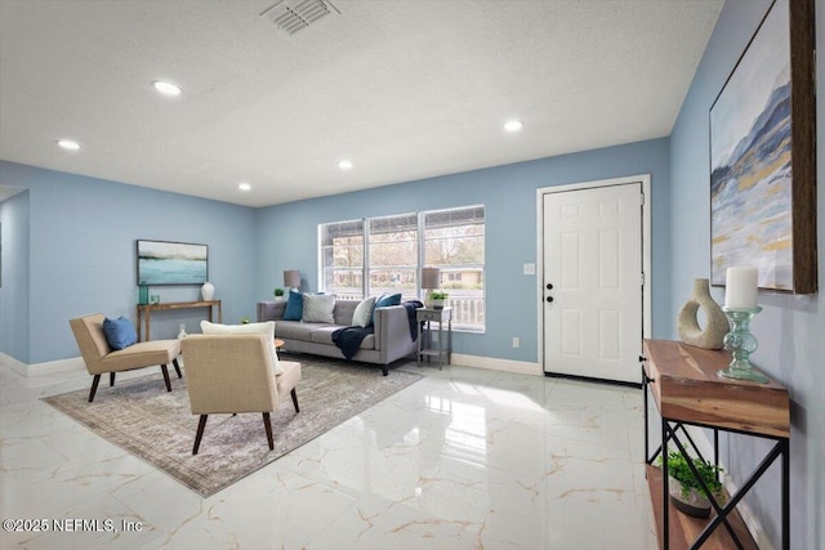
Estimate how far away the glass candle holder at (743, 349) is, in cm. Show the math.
Edge pixels: (739, 309), (743, 380)
Real size ≈ 23.4 cm
Size in the image = sqrt((743 - 739)^2 + (380 - 309)^2) = 71 px
Focal length ≈ 350 px
Distance from the camera = focal length * real size / size in the image = 350 * 23.4 / 71 = 115.4 cm
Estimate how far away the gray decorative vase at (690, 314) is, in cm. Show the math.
Edge pixels: (703, 278), (703, 348)
Real size ≈ 31.5 cm
Size in the image = 348 - 278 = 70 px
Distance from the camera = focal length * real size / size in the image = 350 * 31.5 / 70 = 157.5 cm
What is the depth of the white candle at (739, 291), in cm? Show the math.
Edge pixels: (741, 266), (741, 310)
Real size ≈ 13.9 cm
Size in the image = 310 - 266 = 44 px
Distance from the camera = focal length * real size / size in the image = 350 * 13.9 / 44 = 110.6 cm
